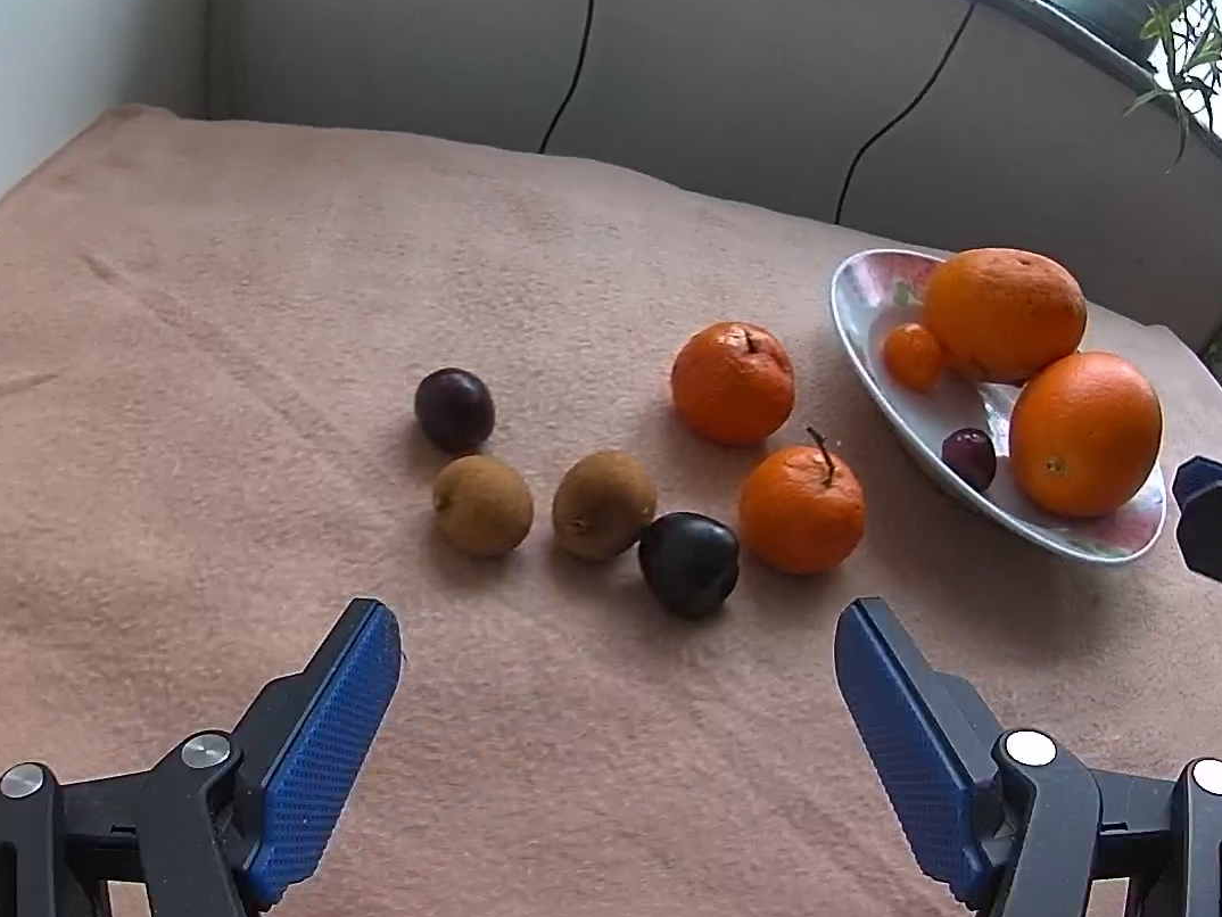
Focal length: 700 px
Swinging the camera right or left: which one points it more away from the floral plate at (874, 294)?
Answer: left
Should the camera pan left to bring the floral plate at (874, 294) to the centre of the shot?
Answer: no
